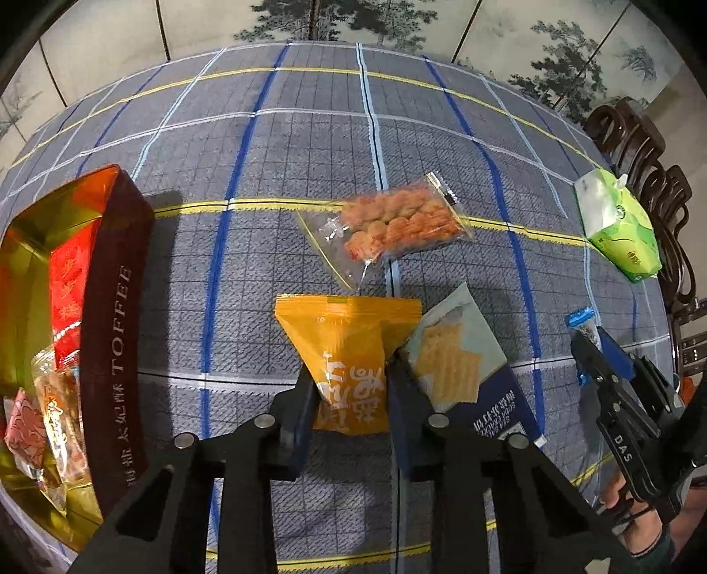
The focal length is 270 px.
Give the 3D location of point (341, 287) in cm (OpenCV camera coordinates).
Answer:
(-0.6, -0.7, 15.1)

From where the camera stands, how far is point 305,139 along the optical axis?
0.184 metres

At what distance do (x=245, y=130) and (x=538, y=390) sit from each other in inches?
11.74

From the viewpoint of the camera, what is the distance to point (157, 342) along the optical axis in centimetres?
12.4

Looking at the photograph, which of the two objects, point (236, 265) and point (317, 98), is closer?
point (236, 265)

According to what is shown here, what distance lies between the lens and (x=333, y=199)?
169 millimetres

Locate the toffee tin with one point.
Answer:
(112, 335)

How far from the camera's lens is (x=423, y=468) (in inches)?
2.48

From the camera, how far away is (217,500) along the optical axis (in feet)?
0.339

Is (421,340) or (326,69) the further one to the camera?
(326,69)

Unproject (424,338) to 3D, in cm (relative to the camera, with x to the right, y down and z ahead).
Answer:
(3.6, 1.9, 13.2)

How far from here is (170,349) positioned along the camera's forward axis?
12.5 centimetres

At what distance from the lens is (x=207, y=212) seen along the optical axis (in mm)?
153

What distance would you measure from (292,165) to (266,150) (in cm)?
2.8

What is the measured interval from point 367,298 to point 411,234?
0.056 metres

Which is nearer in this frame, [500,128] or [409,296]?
[409,296]

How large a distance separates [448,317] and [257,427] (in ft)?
0.346

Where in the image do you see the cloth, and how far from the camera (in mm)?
[274, 146], 178 mm

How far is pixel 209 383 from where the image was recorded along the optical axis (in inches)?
4.86
